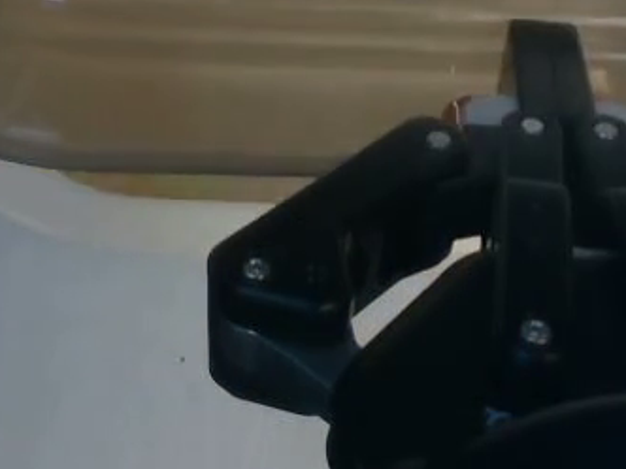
<question>I need the actual distance from the spot at pixel (91, 275) to the spot at pixel (16, 355), not the on-screen one.</question>
<answer>Approximately 5.9 centimeters.</answer>
<question>How far does the camera sit from the spot at pixel (16, 355)?</question>
<answer>Depth: 58.3 centimeters.</answer>
<question>What's the range from the camera to the spot at pixel (97, 451)?</question>
<answer>60.8 centimeters or so.</answer>
<question>Let me know the depth of the spot at pixel (115, 390).</question>
<answer>Approximately 59.4 centimeters.</answer>
<question>For the log: distance between the spot at pixel (125, 306) and the spot at pixel (97, 451)?</question>
<answer>Straight line: 8.7 centimeters.</answer>
